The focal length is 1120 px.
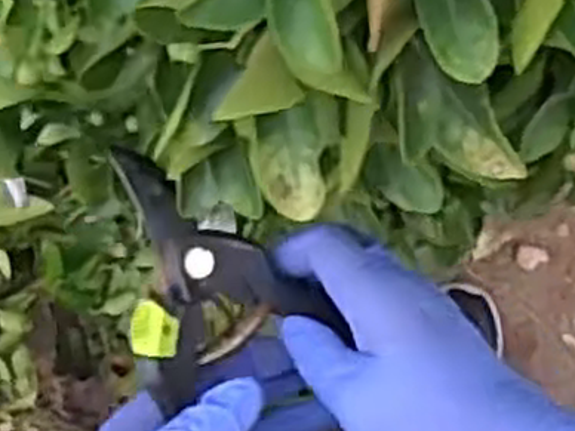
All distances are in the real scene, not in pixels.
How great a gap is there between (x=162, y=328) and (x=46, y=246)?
29.75 inches

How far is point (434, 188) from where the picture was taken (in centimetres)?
40.7

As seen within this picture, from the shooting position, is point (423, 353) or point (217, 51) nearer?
point (217, 51)

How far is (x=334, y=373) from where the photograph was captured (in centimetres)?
42.2

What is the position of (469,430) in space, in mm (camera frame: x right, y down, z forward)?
(65, 77, 406)

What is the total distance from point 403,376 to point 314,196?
111 millimetres

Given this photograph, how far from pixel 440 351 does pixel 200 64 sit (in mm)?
149

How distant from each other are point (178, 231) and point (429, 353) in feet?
0.348

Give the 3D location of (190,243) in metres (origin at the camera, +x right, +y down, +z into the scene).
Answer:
(-0.038, 0.011, 0.436)

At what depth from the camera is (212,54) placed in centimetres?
33.3

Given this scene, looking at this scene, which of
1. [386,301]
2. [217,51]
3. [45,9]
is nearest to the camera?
[217,51]

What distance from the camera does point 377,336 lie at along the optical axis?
41.9 centimetres

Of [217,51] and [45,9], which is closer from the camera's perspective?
[217,51]

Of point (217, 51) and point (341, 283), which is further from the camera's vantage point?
point (341, 283)

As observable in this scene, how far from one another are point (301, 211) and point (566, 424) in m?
0.141

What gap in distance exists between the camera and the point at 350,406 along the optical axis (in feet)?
1.366

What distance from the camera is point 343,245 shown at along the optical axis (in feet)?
1.464

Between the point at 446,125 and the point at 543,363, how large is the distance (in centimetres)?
102.8

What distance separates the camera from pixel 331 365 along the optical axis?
425mm

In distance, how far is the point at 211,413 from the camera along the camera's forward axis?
1.321 feet

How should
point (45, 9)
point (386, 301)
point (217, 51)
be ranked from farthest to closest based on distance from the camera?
point (386, 301), point (45, 9), point (217, 51)

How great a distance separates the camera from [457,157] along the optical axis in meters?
0.358

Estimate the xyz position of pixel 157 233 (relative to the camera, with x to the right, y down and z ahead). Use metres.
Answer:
(-0.050, 0.007, 0.431)
